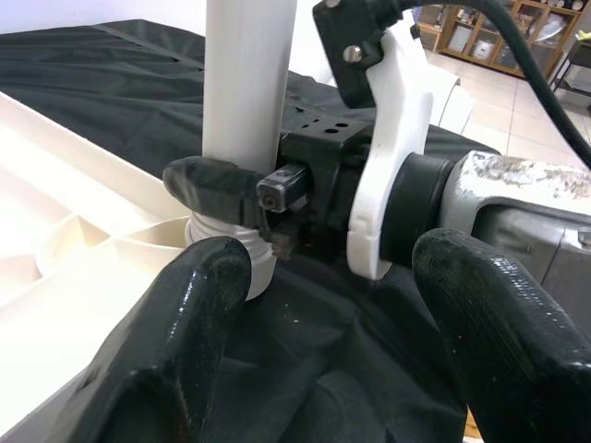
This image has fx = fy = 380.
depth of the spot at pixel (271, 376) I'd estimate 7.1 inches.
depth of the spot at pixel (485, 342) I'd estimate 2.6 inches.
depth of the spot at pixel (511, 168) I'd estimate 5.0 inches.
depth of the spot at pixel (119, 330) I'd estimate 2.5 inches.
depth of the spot at pixel (466, 381) I'd estimate 2.9 inches.
depth of the spot at pixel (176, 245) I'd estimate 8.6 inches.
What is the distance between the camera and the spot at pixel (244, 83)? The spot at pixel (244, 83) sits about 5.8 inches away.
